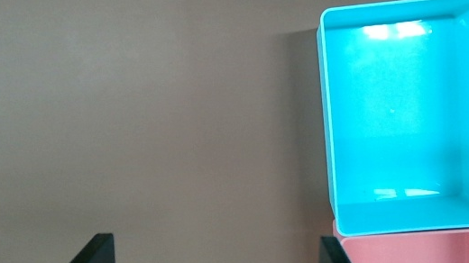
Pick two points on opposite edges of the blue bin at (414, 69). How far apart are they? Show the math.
True size ≈ 32.0 cm
Edge pixels: (409, 0), (426, 229)
Size in pixels = sqrt((426 - 409)^2 + (229 - 0)^2) = 230 px
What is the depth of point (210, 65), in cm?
57.0
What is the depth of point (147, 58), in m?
0.57
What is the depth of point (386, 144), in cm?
57.0
